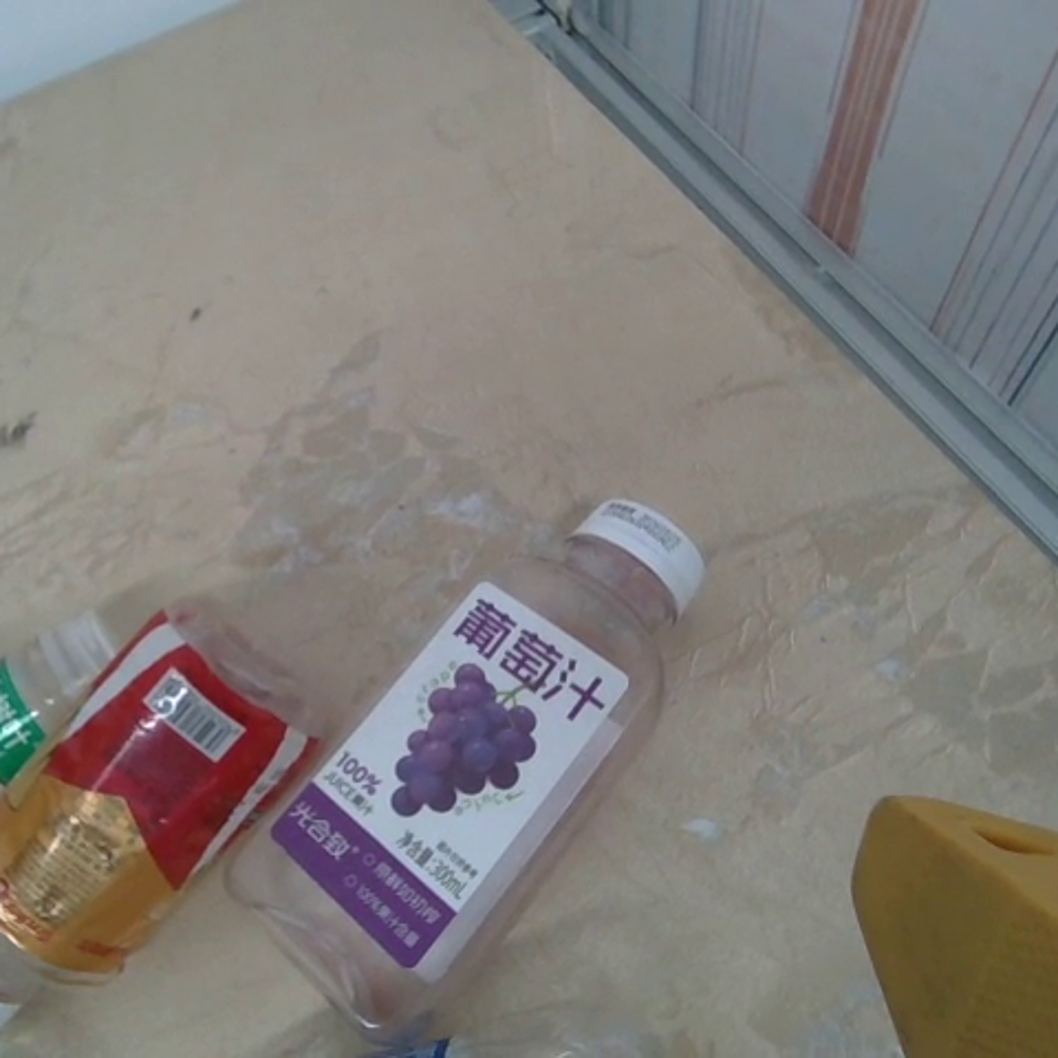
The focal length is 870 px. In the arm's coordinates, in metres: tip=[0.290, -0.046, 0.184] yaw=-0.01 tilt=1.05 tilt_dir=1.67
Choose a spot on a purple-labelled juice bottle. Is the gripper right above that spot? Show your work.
Purple-labelled juice bottle: at (479, 772)
Going straight down, the gripper lands at: (538, 982)
Offset right in the picture ~ -0.009 m
Offset up in the picture ~ 0.046 m
Picture right, in the arm's axes = (cos(yaw), sin(yaw)) = (cos(-0.01), sin(-0.01)) = (1.000, -0.010)
Picture up, in the arm's axes = (-sin(yaw), cos(yaw)) = (0.010, 1.000)
Move = offset right * picture right + offset up * picture up = -0.009 * (1.000, -0.010) + 0.046 * (0.010, 1.000) = (-0.009, 0.046) m
Target = tip + move = (0.290, -0.046) + (-0.009, 0.046) = (0.281, 0.000) m
Length of the move = sqrt((-0.009)**2 + 0.046**2) = 0.047 m
Lined up (within 0.02 m)? 0.047 >= 0.02, so no
